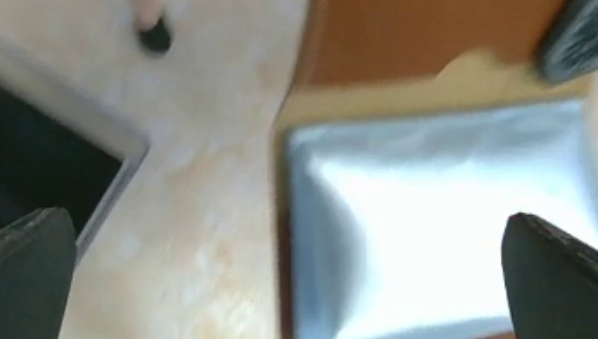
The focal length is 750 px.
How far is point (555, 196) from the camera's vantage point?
22.5 centimetres

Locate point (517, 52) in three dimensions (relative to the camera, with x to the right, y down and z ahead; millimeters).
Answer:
(61, -33, 208)

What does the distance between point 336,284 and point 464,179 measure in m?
0.047

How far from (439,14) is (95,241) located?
0.858ft

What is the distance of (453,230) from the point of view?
21.5 cm

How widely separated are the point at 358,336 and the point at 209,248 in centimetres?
22.1

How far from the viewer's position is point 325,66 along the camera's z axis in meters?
0.188

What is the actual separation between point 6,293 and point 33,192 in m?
0.256

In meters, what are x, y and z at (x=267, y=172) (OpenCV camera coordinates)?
(-0.019, 0.001, 0.449)

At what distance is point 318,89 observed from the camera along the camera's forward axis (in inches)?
7.62

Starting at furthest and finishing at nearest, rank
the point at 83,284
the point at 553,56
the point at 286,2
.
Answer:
the point at 286,2 > the point at 83,284 > the point at 553,56

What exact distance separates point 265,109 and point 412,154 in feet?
0.831

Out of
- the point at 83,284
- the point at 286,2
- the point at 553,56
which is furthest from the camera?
the point at 286,2

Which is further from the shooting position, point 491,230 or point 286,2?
point 286,2

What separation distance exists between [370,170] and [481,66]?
0.137 ft

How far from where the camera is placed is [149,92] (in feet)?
1.394

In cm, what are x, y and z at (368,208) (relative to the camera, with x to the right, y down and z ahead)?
(1.9, 1.1, 20.9)

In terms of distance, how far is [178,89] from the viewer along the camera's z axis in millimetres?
434

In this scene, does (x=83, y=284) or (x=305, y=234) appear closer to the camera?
(x=305, y=234)

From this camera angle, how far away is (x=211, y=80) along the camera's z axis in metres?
0.445

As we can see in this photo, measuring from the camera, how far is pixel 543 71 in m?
0.210

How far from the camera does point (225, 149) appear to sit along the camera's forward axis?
1.444 feet

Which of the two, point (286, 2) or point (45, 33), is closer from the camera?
point (45, 33)
